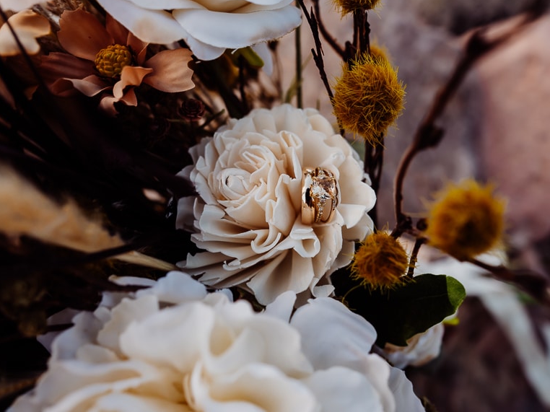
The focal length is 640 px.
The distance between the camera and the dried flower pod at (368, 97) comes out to 0.222 m.
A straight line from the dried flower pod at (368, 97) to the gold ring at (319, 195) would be 0.039 m long.
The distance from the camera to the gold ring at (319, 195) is 0.222 m.
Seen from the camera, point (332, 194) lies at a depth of 0.223 m.
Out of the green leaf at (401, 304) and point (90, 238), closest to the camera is point (90, 238).
